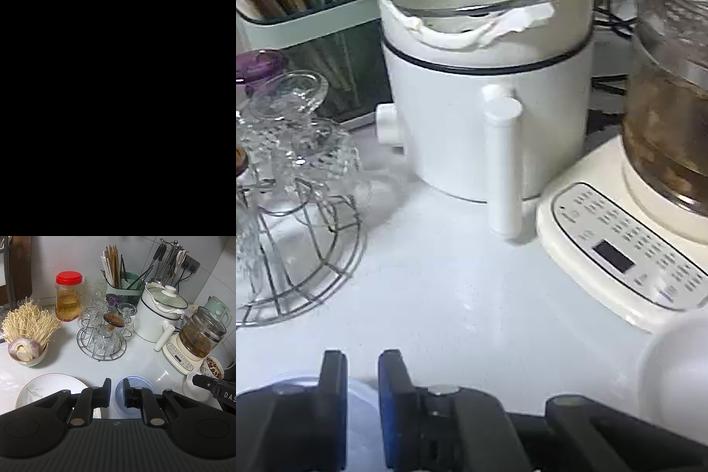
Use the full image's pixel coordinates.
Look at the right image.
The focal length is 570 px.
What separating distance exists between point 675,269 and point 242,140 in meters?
0.31

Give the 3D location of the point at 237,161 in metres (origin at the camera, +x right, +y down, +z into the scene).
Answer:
(-0.146, -0.047, 0.340)

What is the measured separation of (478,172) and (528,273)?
0.09 m

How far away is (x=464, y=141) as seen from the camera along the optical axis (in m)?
0.44

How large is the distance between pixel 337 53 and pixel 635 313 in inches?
13.78

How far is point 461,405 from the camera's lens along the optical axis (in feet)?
0.31

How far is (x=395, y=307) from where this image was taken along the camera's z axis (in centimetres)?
41.9

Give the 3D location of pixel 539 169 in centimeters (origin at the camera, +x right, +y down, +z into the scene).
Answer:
(5.5, -5.3, 45.8)

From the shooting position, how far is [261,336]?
0.40 m

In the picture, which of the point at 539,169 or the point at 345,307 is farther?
the point at 539,169

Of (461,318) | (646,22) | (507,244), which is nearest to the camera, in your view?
(646,22)

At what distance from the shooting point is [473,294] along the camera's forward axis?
0.42m

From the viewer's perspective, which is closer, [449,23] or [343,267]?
[449,23]

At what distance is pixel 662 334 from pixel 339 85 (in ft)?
1.22

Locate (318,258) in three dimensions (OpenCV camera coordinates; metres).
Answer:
(-0.121, 0.018, 0.446)

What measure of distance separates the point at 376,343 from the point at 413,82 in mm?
193

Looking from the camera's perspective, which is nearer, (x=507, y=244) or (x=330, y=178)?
(x=330, y=178)

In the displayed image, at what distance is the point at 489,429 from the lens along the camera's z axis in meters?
0.09

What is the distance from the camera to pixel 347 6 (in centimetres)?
47.6

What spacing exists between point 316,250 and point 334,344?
0.268 ft

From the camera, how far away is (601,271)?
1.277 ft

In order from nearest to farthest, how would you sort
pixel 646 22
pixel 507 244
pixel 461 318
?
pixel 646 22 < pixel 461 318 < pixel 507 244

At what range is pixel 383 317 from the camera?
0.41 meters
